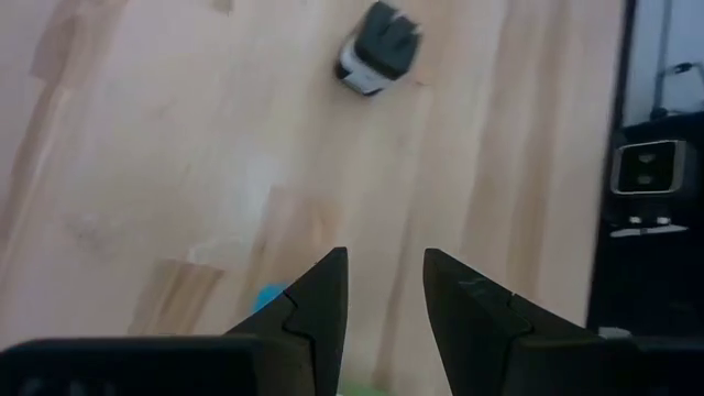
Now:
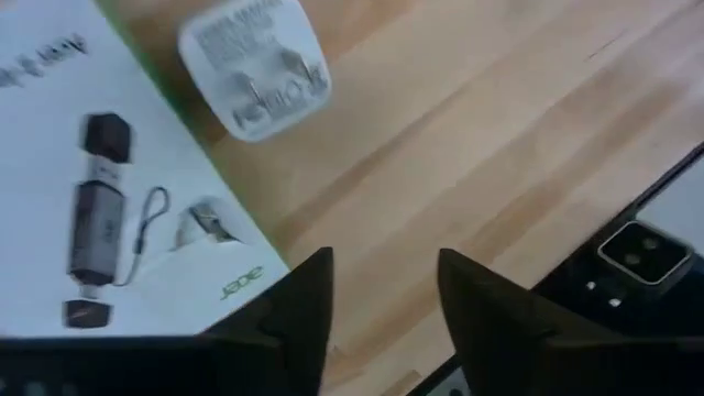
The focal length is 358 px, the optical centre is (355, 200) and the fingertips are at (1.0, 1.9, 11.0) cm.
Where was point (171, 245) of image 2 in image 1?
out of view
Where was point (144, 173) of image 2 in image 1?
out of view
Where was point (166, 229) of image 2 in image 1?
out of view
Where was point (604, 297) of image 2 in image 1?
[652, 220]
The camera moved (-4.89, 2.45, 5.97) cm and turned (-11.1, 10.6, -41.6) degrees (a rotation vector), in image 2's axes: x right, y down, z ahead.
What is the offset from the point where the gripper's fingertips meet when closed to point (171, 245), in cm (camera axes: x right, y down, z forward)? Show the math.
Match in image 1: out of view, so can't triangulate
Depth ≈ 12.2 cm
Right of the camera = (x - centre x) * depth / focal length = (171 - 355) * 12.2 / 358 = -6.3 cm
Down from the camera = (y - centre y) * depth / focal length = (245 - 200) * 12.2 / 358 = 1.5 cm
Offset = (right, down, depth) - fingertips = (-6.3, 1.5, 12.2) - (1.0, 1.9, 11.0) = (-7.3, -0.4, 1.2) cm
Between the fingers? no
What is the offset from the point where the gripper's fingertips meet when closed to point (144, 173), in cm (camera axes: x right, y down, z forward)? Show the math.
Match in image 1: out of view, so can't triangulate
Depth ≈ 10.8 cm
Right of the camera = (x - centre x) * depth / focal length = (144 - 355) * 10.8 / 358 = -6.4 cm
Down from the camera = (y - centre y) * depth / focal length = (173 - 200) * 10.8 / 358 = -0.8 cm
Offset = (right, down, depth) - fingertips = (-6.4, -0.8, 10.8) - (1.0, 1.9, 11.0) = (-7.4, -2.7, -0.2) cm
Between the fingers? no
